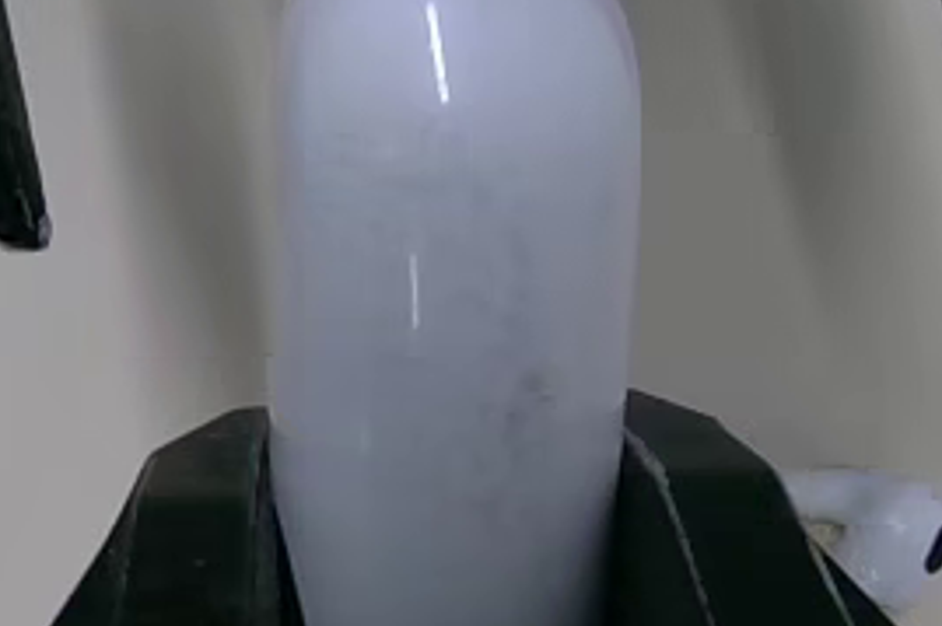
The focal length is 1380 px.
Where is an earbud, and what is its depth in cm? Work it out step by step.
Location: (891, 526)
Endpoints: (833, 470), (937, 574)
Size in the image = √((937 - 833)² + (574 - 470)²) = 147 px
True size ≈ 1.6 cm
Distance = focal length · true size / size in the image = 1380 · 1.6 / 147 = 15.0 cm
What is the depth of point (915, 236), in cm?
17.3
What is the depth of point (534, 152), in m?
0.07
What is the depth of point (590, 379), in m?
0.07
